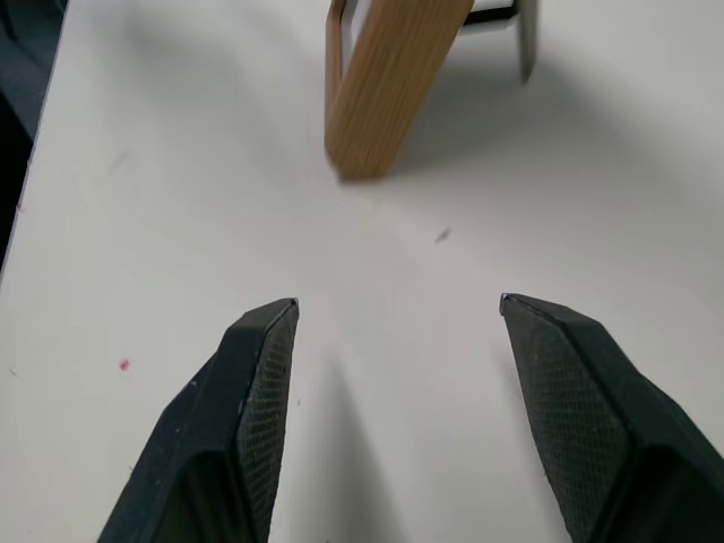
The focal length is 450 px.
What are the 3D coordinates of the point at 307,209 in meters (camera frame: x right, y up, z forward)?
(-0.021, 0.025, 0.180)

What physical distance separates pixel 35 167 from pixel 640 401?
0.25m

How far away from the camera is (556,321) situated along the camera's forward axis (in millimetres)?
78

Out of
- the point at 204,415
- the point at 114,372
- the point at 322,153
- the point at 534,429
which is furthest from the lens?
the point at 322,153

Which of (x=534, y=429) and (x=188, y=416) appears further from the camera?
(x=534, y=429)

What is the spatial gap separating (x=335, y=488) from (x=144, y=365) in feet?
0.24

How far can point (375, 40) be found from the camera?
0.15 metres

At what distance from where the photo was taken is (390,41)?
145mm

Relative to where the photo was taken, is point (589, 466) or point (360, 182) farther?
point (360, 182)

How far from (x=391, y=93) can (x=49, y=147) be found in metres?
0.17

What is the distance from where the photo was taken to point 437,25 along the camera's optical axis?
142 mm

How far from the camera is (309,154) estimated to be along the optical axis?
0.656 ft

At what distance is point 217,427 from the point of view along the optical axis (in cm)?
6.0

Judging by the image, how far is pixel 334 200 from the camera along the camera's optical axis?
0.600 ft

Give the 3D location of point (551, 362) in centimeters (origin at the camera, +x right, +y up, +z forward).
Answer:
(3.4, -1.6, 7.9)

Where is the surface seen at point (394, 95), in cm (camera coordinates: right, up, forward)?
(1.3, 6.3, 15.9)

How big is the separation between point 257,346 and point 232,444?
0.70 inches

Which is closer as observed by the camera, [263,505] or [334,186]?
[263,505]

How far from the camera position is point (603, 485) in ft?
0.21

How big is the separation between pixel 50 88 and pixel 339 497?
27.4 centimetres

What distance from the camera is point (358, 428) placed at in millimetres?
124

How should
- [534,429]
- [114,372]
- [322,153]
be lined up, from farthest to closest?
[322,153] > [114,372] > [534,429]

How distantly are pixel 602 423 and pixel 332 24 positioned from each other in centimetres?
20.8
